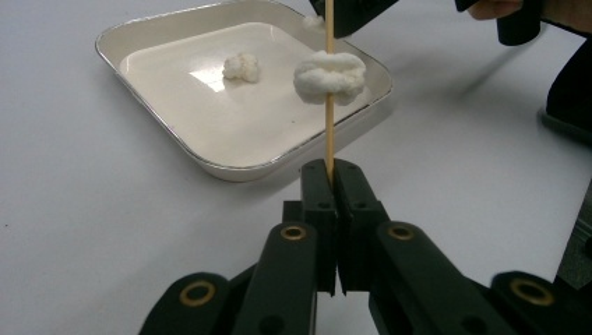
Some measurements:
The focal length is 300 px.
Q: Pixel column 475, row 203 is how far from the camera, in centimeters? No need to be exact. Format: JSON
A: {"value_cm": 17}
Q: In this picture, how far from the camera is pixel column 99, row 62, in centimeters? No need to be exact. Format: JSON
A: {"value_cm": 20}
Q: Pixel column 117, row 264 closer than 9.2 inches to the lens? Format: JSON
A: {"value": true}
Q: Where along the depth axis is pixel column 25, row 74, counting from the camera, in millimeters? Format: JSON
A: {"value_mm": 180}
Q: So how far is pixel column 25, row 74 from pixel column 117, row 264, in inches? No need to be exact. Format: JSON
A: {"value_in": 6}
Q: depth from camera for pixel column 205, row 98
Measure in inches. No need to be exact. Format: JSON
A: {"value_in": 7}
